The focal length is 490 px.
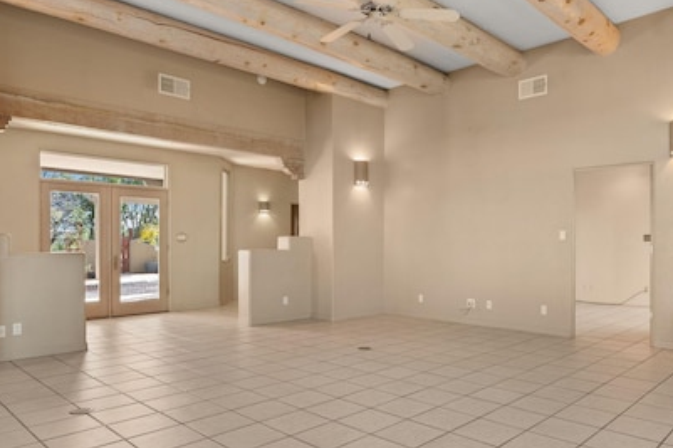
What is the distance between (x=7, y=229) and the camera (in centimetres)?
762

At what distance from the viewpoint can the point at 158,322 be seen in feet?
26.0

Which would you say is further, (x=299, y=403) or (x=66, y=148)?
(x=66, y=148)

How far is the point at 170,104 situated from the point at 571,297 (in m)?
5.90

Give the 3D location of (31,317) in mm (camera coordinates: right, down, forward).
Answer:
(-3232, 1032, 5721)

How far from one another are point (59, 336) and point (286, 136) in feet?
13.8

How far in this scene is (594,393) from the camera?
3.67 metres

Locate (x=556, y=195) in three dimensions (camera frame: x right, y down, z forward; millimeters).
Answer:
(2899, -375, 6165)

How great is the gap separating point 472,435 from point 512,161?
15.1ft

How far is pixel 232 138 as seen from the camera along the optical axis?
765cm

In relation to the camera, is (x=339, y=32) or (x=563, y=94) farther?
(x=563, y=94)

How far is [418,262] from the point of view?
7844 mm

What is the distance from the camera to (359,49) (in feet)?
20.4

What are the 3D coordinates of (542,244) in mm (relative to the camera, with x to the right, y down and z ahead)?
(2771, 269, 6261)

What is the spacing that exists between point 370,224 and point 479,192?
198 cm

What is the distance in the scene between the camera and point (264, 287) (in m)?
7.56

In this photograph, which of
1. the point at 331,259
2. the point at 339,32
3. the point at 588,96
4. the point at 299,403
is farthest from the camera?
the point at 331,259

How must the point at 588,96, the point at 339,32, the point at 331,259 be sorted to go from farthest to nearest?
the point at 331,259, the point at 588,96, the point at 339,32

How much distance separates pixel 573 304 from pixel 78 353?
19.4 ft

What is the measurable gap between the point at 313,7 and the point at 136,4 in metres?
1.91

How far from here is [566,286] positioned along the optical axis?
5978 mm

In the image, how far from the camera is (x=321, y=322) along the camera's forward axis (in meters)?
7.57

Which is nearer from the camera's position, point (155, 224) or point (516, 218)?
point (516, 218)
